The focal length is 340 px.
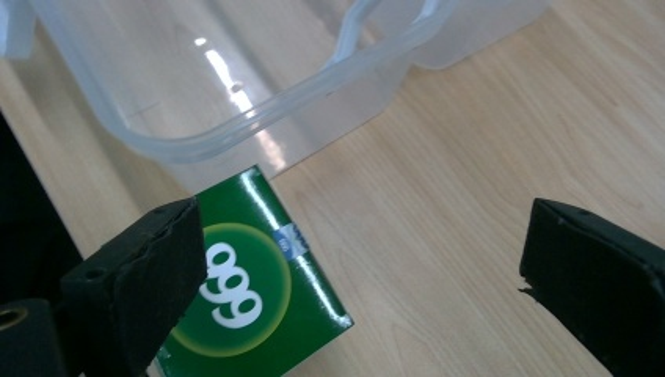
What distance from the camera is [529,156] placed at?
10.85 inches

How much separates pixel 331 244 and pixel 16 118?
228 millimetres

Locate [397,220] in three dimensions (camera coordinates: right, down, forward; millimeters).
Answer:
(47, 23, 242)

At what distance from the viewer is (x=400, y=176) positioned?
253mm

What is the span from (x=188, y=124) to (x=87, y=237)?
0.317 ft

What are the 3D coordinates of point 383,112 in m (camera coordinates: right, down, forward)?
(0.041, -0.060, 0.268)

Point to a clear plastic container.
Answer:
(236, 87)

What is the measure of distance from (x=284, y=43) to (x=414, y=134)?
128 millimetres

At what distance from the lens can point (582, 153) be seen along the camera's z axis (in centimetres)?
28.4

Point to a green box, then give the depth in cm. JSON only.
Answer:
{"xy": [259, 307], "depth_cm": 14.1}

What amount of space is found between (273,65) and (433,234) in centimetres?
17.7

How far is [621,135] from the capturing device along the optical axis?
0.296 metres

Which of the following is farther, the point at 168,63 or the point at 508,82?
the point at 508,82

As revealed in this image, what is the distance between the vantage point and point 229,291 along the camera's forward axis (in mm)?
142

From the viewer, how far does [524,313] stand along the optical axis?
23.4 cm

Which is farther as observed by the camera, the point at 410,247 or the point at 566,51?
the point at 566,51

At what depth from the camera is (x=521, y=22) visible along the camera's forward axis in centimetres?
32.0

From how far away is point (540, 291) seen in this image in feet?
0.276

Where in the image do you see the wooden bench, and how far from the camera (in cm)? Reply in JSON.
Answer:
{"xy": [471, 157], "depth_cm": 26.7}
